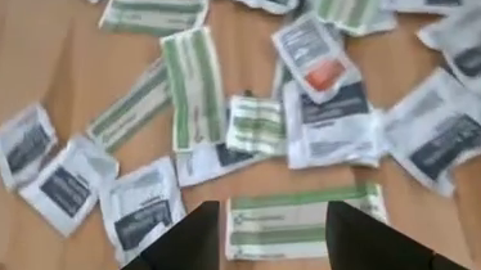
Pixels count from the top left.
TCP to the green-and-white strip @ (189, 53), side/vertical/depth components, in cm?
About 4.4 cm left, 1.5 cm up and 18.4 cm forward.

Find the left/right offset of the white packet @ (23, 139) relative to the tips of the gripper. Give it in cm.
Looks like 16.6 cm left.

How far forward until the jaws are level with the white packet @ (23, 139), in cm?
About 18.4 cm, forward only.

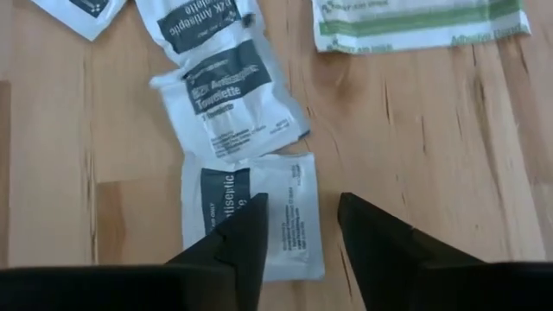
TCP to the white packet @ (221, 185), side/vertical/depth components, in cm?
About 3.1 cm left, 1.4 cm up and 1.3 cm back.

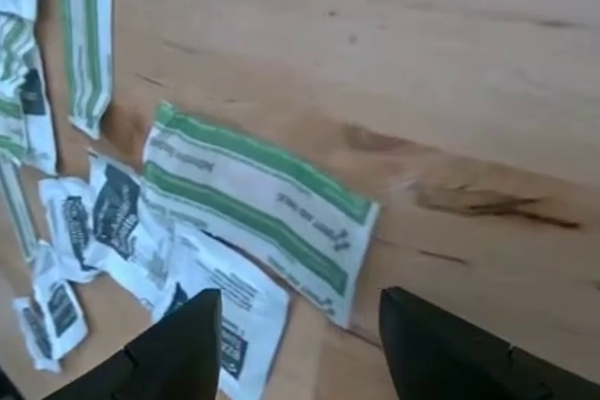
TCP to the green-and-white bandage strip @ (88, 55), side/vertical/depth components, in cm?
About 7.1 cm left, 5.4 cm up and 7.2 cm forward.

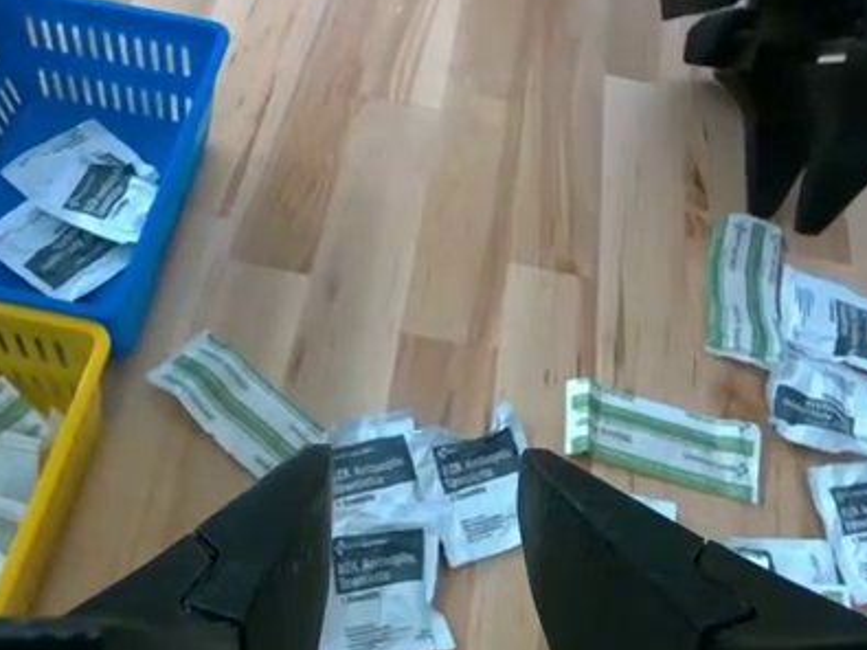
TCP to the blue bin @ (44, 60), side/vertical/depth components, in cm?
About 16.3 cm left, 7.7 cm up and 25.8 cm forward.

